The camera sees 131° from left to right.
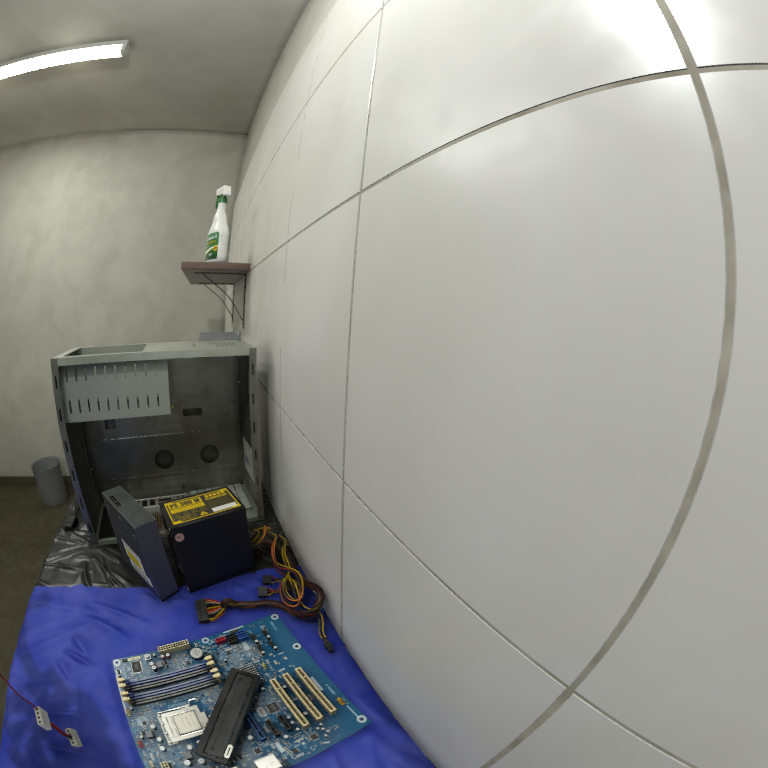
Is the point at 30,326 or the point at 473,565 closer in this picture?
the point at 473,565

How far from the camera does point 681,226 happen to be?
78mm

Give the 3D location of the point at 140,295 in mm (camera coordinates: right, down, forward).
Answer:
(-1571, -571, 1712)

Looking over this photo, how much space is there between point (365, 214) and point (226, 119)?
87.29 inches

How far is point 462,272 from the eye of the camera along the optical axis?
0.184 m

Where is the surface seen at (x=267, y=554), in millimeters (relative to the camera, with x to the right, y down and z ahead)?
(-235, 343, 587)

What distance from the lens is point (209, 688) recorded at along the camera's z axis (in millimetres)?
272

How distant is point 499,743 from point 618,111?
0.400 meters

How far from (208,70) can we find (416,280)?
1.927 m

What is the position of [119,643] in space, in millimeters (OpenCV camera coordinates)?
(-406, 398, 285)

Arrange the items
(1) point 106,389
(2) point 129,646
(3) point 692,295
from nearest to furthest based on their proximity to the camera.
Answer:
(3) point 692,295
(2) point 129,646
(1) point 106,389

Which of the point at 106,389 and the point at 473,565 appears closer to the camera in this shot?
the point at 473,565

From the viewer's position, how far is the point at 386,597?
281 mm

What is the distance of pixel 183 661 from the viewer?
30.1 centimetres

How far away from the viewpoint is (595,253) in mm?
113

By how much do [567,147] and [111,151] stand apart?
267.6cm

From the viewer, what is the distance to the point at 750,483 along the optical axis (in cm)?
6.0

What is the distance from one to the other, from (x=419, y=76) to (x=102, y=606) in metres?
0.827

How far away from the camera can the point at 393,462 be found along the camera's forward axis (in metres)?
0.260

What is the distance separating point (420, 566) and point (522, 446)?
0.141 meters

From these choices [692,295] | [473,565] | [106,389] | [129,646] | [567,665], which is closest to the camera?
[692,295]

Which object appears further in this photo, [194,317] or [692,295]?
[194,317]

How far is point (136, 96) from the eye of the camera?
39.65 inches
